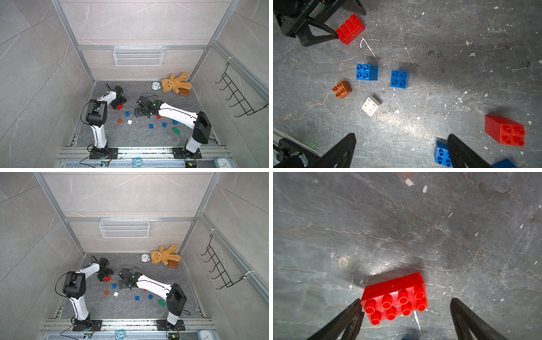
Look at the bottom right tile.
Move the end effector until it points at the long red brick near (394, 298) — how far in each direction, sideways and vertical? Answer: 0.5 inches to the left, then 0.3 inches up
